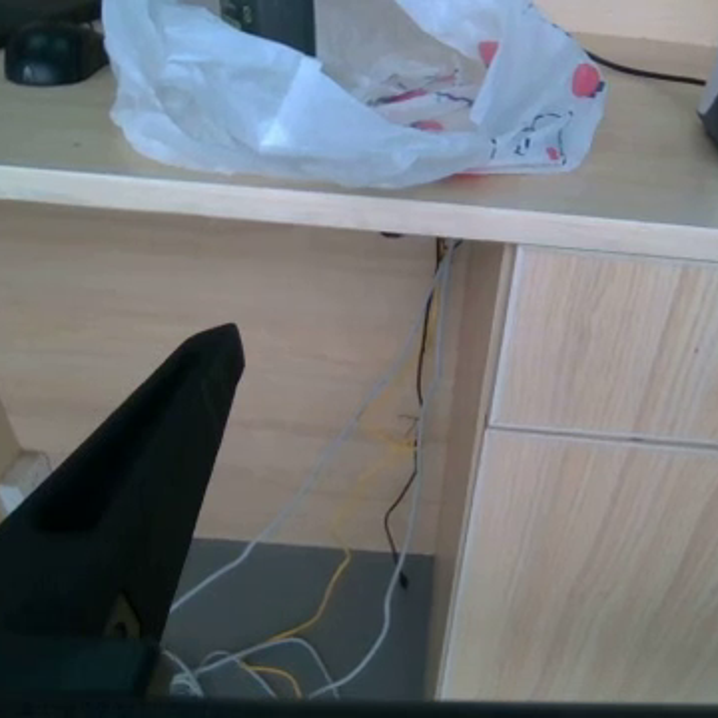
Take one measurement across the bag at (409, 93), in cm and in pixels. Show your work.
Real span ≈ 28.5 cm
Edge pixels: (118, 93), (605, 93)
Span in the image = 605 − 118 = 487 px
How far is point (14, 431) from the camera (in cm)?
106.1
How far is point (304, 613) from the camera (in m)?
1.093
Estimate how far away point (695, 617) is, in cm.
54.3
